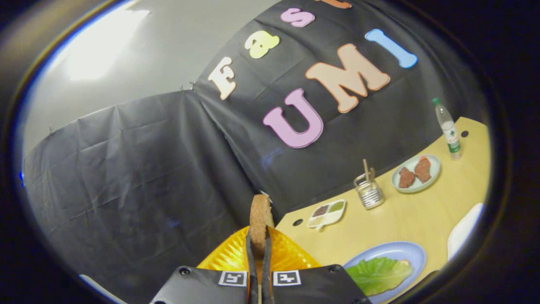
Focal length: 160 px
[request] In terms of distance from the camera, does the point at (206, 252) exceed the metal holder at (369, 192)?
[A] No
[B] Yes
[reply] [B]
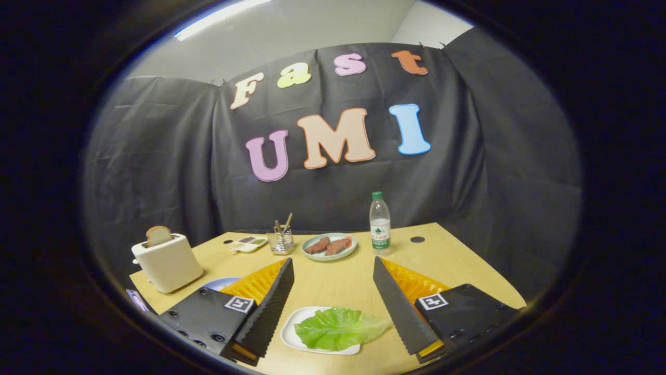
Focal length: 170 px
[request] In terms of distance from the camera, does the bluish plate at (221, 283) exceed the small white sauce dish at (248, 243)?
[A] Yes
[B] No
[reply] [B]
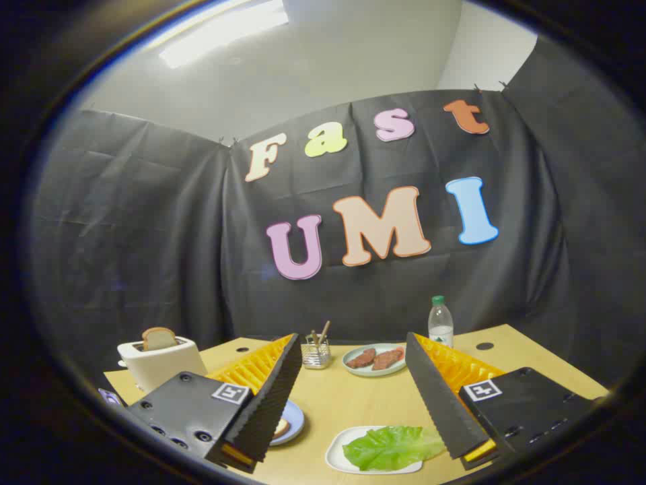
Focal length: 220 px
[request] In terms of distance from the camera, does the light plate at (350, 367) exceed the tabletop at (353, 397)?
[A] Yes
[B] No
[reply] [A]
